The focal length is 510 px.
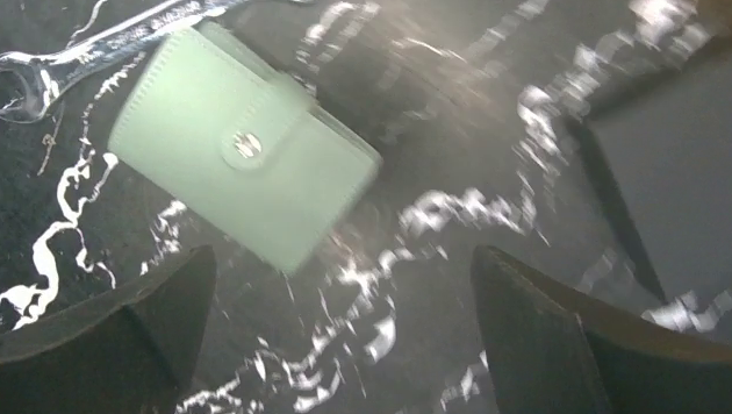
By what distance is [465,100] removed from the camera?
0.242m

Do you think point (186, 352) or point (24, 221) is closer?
point (186, 352)

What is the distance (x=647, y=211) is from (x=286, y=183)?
0.164 m

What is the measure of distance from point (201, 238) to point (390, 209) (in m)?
0.099

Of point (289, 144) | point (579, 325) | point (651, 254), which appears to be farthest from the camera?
point (651, 254)

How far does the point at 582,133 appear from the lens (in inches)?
9.41

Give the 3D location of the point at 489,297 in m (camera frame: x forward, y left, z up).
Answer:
(0.131, -0.031, -0.023)

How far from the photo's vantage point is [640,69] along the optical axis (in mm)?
239

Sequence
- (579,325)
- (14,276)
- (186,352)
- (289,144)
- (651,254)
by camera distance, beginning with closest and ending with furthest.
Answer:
(579,325)
(186,352)
(289,144)
(651,254)
(14,276)

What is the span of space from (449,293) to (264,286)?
3.87 inches

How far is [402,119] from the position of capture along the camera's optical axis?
24.4 cm

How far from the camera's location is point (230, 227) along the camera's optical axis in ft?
0.769

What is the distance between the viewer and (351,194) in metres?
0.224

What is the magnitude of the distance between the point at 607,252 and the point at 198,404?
240 mm

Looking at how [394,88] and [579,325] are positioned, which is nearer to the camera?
[579,325]

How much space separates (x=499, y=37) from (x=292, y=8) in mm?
97

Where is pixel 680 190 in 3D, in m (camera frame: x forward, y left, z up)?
(0.230, -0.141, 0.008)

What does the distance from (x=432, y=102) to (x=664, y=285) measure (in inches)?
5.51

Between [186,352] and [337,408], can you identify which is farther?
[337,408]

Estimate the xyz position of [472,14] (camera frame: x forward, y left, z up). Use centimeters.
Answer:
(23.1, -4.9, 8.9)

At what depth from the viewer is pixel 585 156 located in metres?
0.251

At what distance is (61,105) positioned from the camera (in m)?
0.239

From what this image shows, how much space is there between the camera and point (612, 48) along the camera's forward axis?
237 mm
